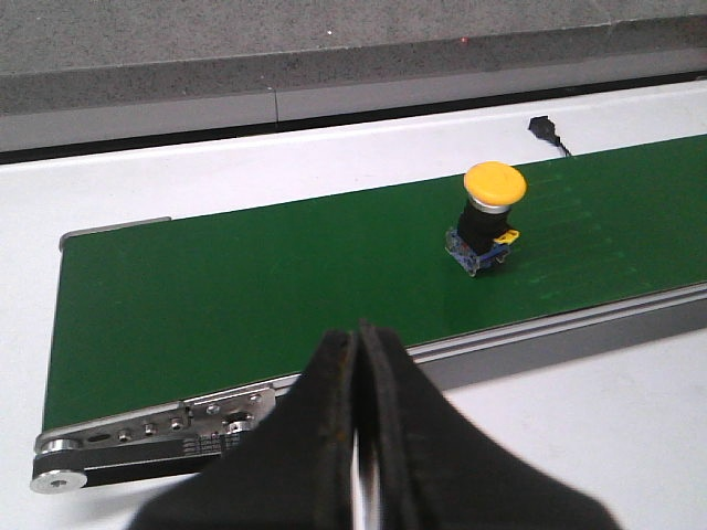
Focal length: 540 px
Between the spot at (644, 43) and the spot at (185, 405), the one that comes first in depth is the spot at (185, 405).
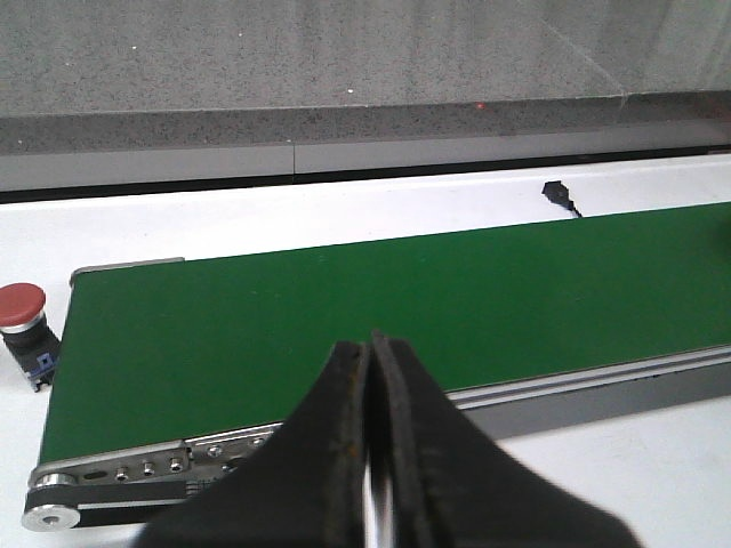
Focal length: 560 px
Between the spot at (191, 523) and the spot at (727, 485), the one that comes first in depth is the spot at (191, 523).
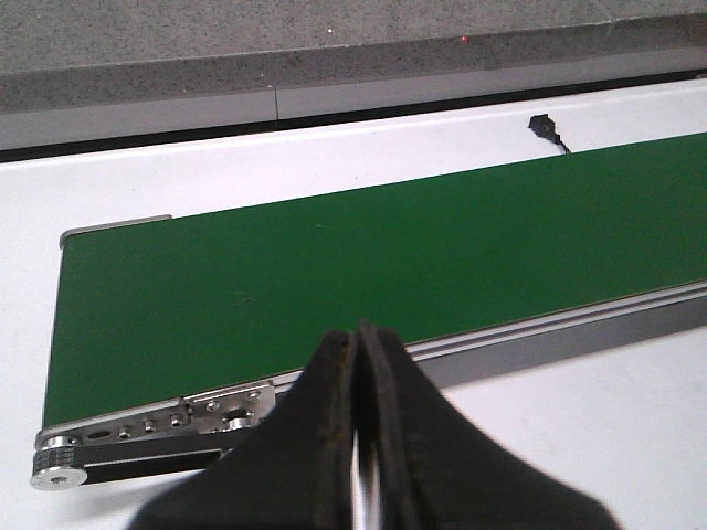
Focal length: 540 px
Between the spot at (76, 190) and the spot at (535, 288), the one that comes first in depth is the spot at (535, 288).
